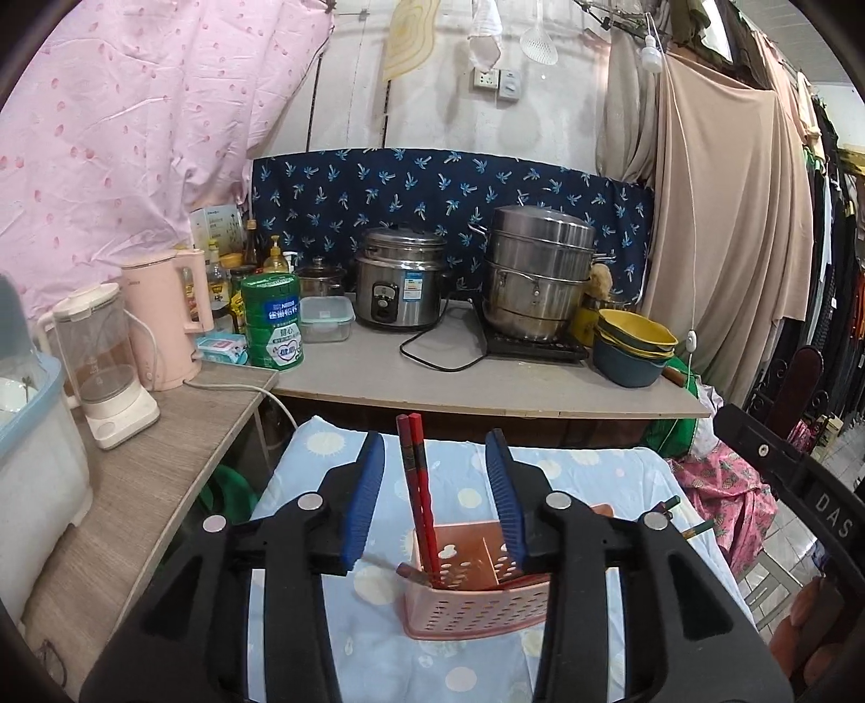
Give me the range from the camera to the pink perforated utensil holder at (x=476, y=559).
25.5 centimetres from the camera.
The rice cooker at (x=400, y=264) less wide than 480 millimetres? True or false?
True
